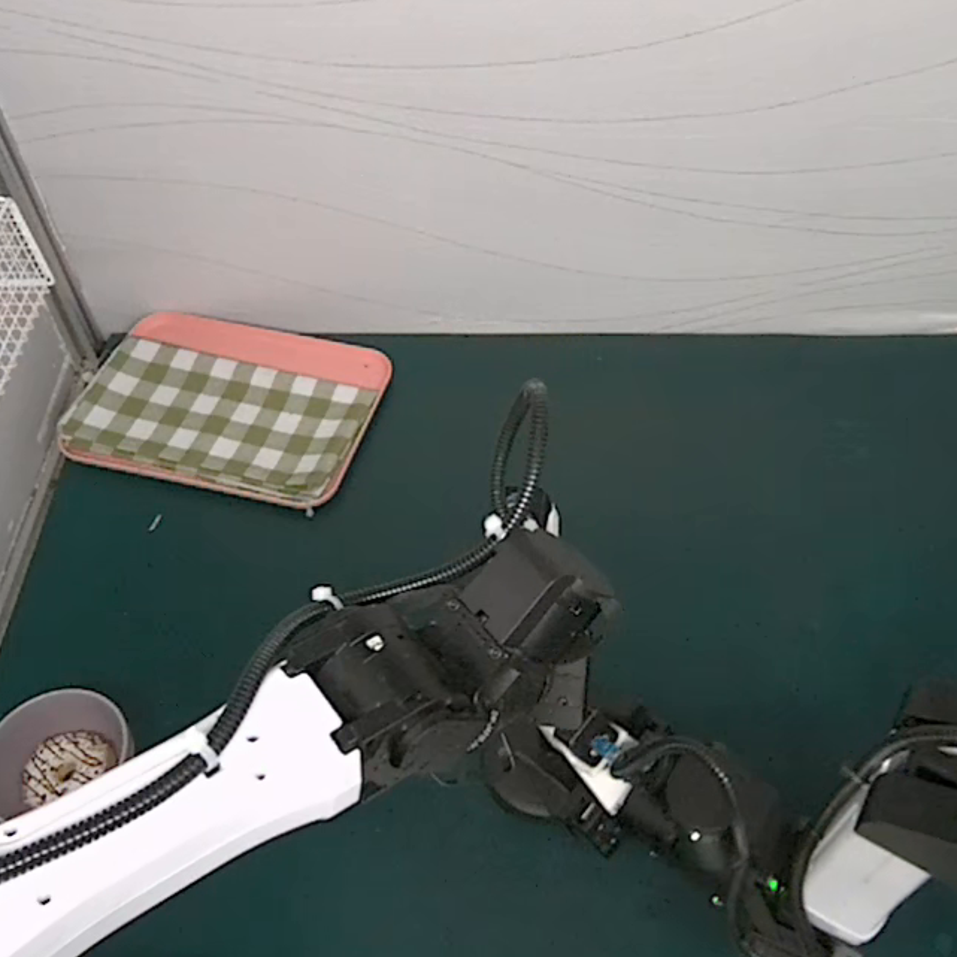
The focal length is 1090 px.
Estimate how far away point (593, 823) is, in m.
0.792
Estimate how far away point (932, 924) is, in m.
0.843
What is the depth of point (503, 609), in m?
0.570
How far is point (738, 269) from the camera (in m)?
1.204
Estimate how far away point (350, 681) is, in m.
0.525
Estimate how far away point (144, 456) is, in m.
1.120
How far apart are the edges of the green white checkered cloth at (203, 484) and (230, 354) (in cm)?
15.8
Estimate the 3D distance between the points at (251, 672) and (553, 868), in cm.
45.5
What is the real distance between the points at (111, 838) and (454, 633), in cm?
19.2
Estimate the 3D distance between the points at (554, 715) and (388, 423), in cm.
56.3
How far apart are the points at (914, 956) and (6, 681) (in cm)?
79.8
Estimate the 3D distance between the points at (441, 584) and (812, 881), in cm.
30.9
